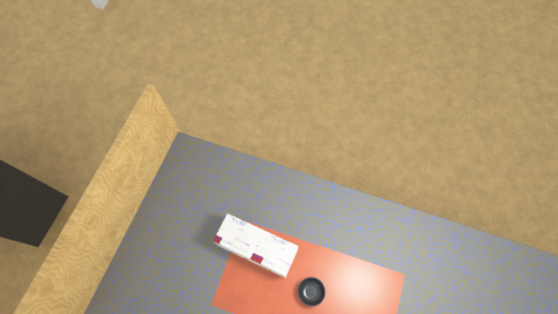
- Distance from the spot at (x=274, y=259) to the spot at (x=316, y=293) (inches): 6.6
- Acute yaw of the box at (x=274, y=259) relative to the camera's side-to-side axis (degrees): 25
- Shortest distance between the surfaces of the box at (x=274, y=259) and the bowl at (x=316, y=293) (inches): 1.8
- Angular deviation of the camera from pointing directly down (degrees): 23
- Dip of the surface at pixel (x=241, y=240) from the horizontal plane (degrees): 0
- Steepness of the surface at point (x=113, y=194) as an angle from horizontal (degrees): 90
